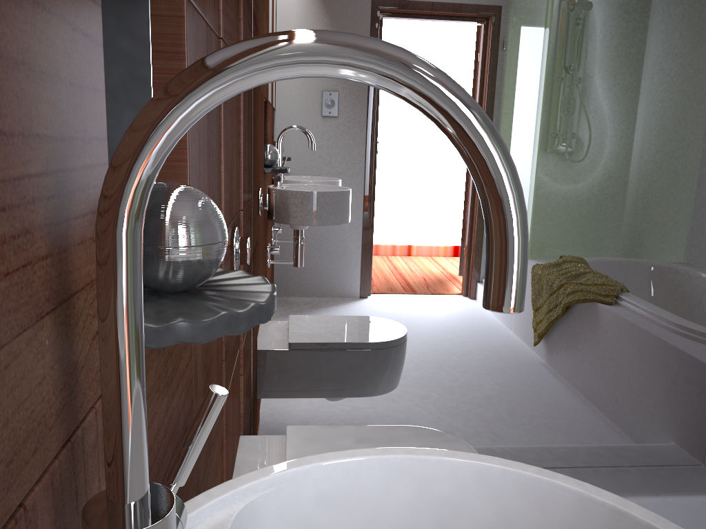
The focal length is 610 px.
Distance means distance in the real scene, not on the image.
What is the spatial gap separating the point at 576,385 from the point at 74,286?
69.6 inches

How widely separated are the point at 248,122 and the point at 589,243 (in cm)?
102

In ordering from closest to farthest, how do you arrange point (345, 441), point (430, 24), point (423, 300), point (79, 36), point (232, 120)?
1. point (79, 36)
2. point (232, 120)
3. point (345, 441)
4. point (430, 24)
5. point (423, 300)

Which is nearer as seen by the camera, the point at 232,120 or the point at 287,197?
the point at 232,120

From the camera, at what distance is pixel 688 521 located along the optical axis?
5.94ft

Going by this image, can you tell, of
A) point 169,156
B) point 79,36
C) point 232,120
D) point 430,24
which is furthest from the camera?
point 430,24

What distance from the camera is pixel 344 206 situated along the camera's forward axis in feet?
5.51

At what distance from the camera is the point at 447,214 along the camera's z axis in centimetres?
171

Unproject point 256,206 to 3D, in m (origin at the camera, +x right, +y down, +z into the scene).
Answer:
(-0.26, -0.16, 1.66)

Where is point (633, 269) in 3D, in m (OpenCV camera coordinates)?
(0.82, 0.02, 1.80)

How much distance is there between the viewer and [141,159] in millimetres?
245

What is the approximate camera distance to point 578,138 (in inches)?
67.0

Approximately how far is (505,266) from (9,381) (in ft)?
0.73

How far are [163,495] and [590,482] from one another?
1.84 m

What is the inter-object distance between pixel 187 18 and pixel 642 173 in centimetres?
146

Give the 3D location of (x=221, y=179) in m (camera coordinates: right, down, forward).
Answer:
(-0.22, -0.14, 1.03)

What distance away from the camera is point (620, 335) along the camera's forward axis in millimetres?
1839

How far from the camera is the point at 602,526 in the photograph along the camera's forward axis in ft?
1.49

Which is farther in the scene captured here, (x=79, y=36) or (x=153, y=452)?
(x=153, y=452)

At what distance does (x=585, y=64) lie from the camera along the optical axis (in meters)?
1.66

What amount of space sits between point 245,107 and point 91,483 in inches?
44.7

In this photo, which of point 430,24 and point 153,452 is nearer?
point 153,452

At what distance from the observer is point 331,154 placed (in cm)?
165
